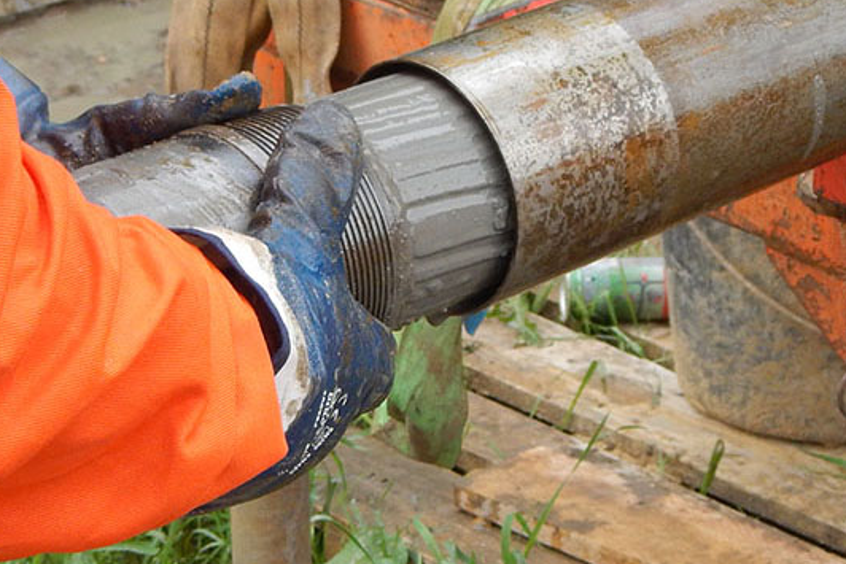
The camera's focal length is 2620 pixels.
> what is distance of the blue work glove at (306, 293) to the camera
About 1.25 m
